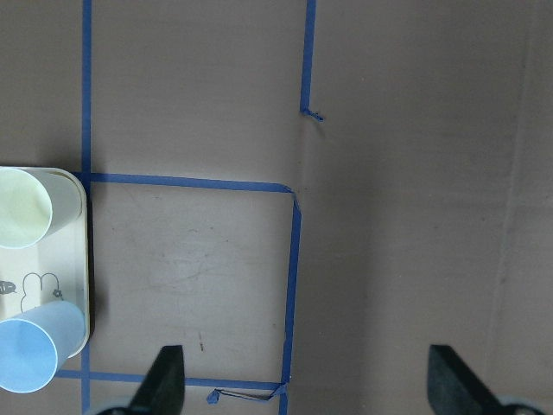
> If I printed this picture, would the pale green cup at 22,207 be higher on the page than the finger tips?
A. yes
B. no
A. yes
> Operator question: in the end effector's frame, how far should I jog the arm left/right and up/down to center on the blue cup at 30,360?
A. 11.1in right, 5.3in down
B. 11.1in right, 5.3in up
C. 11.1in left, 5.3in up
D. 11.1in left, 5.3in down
D. 11.1in left, 5.3in down
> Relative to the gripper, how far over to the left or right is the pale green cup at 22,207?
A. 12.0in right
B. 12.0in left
B. 12.0in left
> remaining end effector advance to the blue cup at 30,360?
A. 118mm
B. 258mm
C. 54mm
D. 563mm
B. 258mm
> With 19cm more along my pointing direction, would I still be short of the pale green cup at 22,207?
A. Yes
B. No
A. Yes
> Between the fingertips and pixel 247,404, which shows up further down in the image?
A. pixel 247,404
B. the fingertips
A. pixel 247,404
